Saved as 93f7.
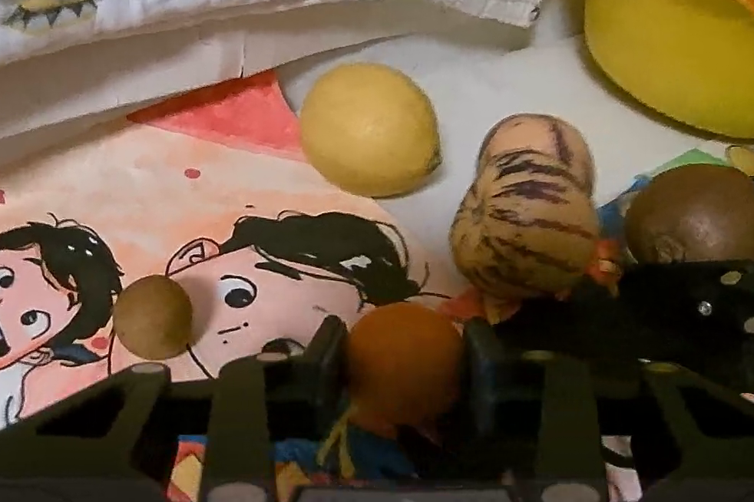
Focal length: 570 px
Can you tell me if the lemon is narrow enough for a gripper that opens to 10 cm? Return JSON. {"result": true}
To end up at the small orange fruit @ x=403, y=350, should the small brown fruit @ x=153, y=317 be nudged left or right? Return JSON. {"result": "right"}
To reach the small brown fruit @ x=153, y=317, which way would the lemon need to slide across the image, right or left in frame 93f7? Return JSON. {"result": "left"}
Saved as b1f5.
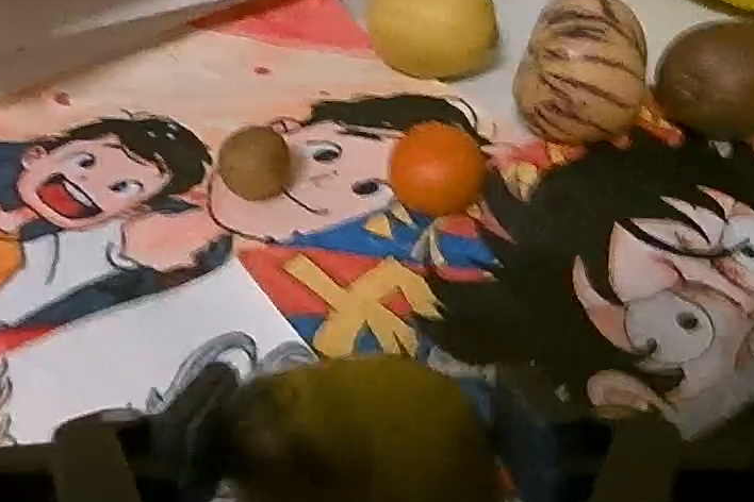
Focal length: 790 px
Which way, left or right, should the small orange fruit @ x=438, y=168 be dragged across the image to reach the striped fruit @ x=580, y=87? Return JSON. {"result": "right"}
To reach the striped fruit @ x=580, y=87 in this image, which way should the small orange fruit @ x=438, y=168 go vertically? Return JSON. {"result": "up"}
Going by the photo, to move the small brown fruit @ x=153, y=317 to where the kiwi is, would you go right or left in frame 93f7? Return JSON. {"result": "right"}
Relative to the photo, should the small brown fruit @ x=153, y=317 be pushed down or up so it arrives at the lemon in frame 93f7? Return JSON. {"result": "up"}
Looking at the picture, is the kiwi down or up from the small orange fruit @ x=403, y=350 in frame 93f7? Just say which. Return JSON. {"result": "up"}
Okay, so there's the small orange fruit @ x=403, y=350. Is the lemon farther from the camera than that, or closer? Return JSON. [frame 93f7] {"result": "farther"}
